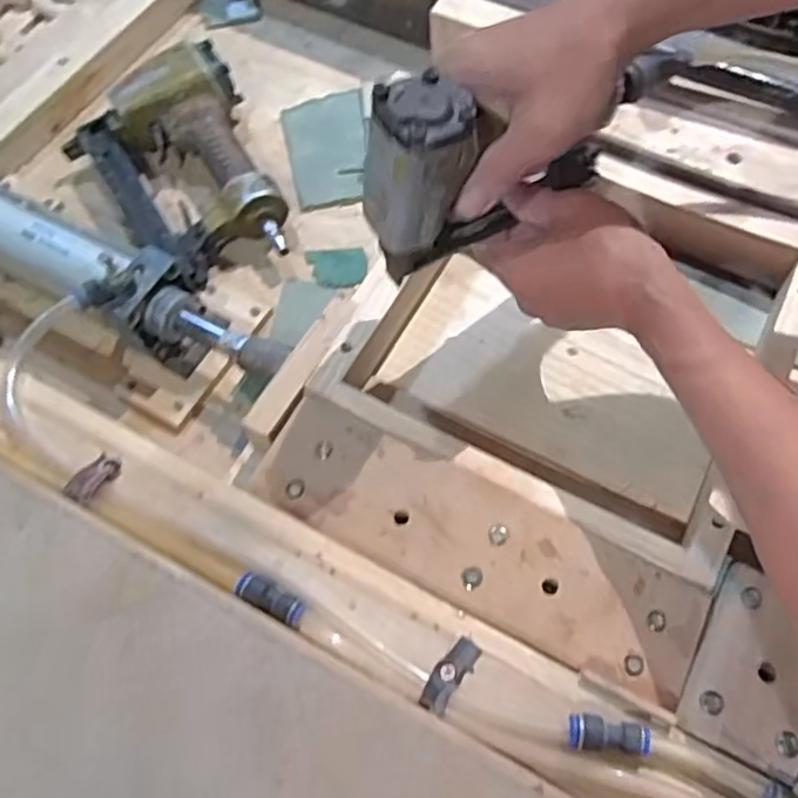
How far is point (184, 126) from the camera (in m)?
0.576
